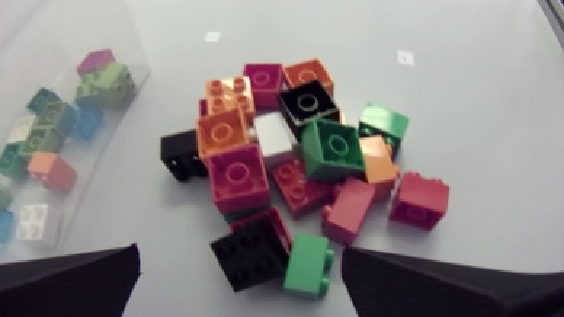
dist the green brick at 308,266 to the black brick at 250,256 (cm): 3
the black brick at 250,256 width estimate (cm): 3
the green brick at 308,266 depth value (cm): 17
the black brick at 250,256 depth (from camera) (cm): 17
